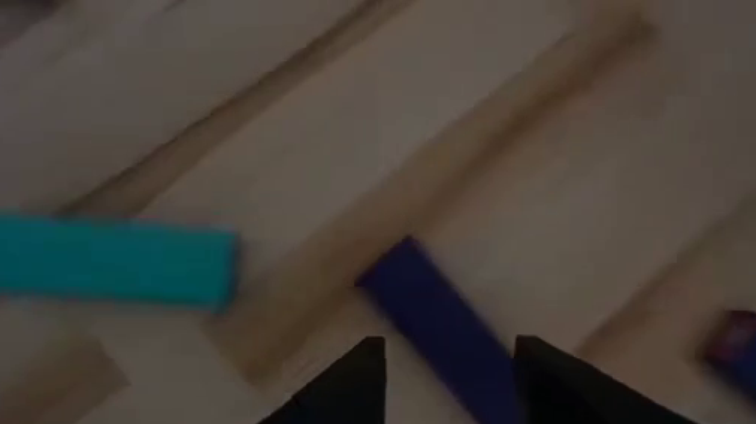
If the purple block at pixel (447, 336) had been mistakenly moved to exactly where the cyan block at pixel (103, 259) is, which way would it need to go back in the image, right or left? Right.
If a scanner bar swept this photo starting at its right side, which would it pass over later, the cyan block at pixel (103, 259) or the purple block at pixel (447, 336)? The cyan block.
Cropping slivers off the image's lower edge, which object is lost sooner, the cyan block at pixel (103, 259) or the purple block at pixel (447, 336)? The purple block.
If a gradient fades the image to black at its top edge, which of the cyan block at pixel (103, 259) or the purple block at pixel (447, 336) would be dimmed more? The cyan block.
